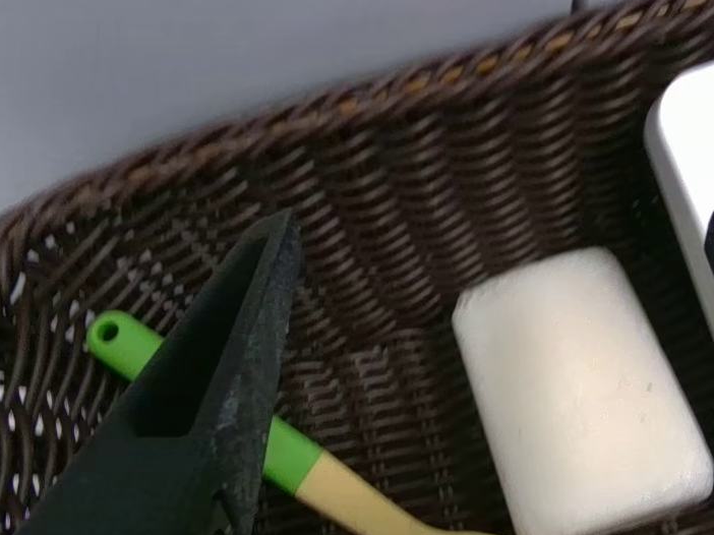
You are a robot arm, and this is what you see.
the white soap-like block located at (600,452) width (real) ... 63 millimeters
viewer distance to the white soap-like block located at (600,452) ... 196 millimeters
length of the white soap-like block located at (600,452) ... 90 millimeters
